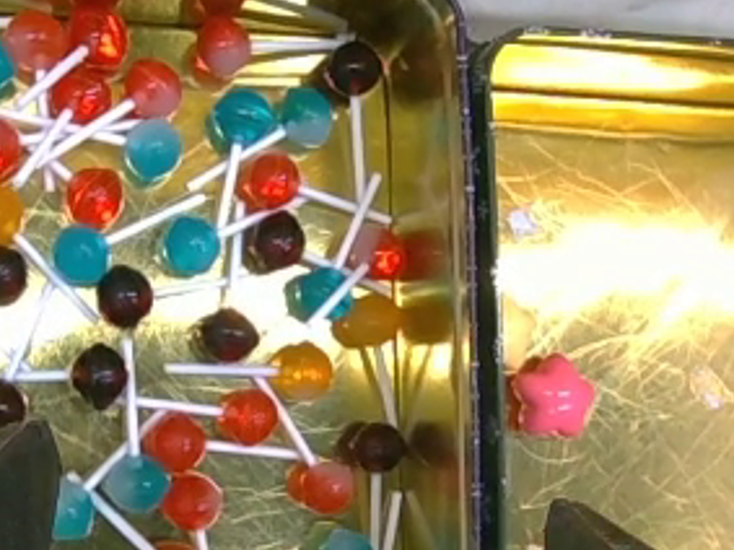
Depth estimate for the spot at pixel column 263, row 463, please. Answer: From the look of it, the spot at pixel column 263, row 463 is 26.7 centimetres from the camera.
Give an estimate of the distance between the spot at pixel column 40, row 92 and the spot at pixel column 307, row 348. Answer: The spot at pixel column 40, row 92 and the spot at pixel column 307, row 348 are 9.3 centimetres apart.
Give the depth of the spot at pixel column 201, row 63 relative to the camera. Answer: The estimated depth of the spot at pixel column 201, row 63 from the camera is 27.3 centimetres.
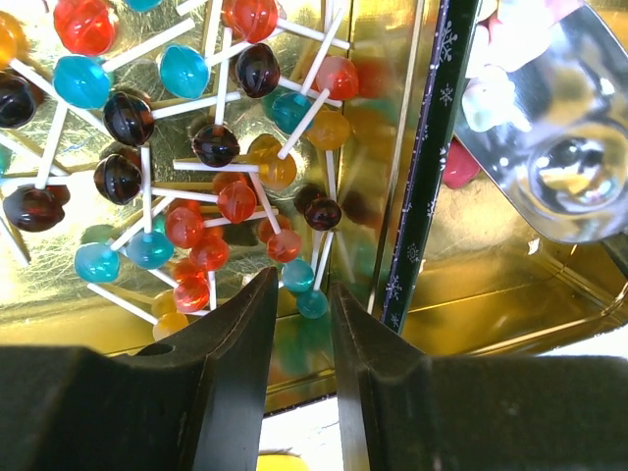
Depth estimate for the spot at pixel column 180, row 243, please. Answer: From the look of it, the spot at pixel column 180, row 243 is 13.7 centimetres from the camera.
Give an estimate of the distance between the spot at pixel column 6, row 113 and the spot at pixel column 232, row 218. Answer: The spot at pixel column 6, row 113 and the spot at pixel column 232, row 218 are 7.0 centimetres apart.
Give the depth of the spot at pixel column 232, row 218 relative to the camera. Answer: The estimated depth of the spot at pixel column 232, row 218 from the camera is 13.9 centimetres.
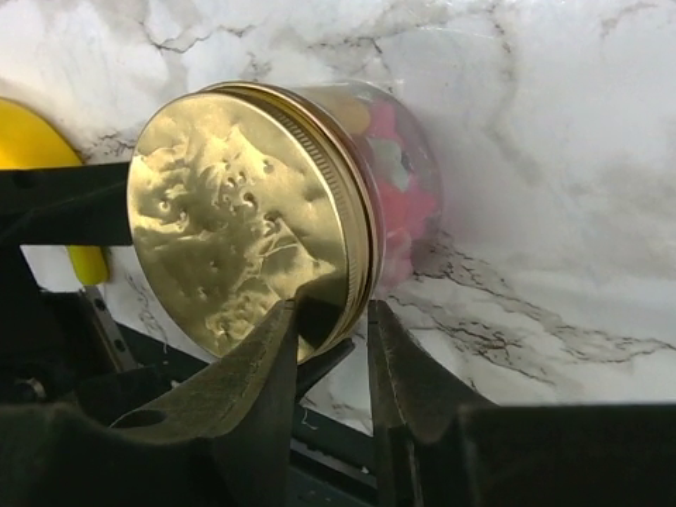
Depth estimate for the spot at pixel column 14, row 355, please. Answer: From the look of it, the spot at pixel column 14, row 355 is 17.6 centimetres from the camera.
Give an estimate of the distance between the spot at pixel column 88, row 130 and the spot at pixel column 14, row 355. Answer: The spot at pixel column 88, row 130 and the spot at pixel column 14, row 355 are 13.7 centimetres apart.
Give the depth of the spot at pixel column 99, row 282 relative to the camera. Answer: The estimated depth of the spot at pixel column 99, row 282 from the camera is 29.4 centimetres.
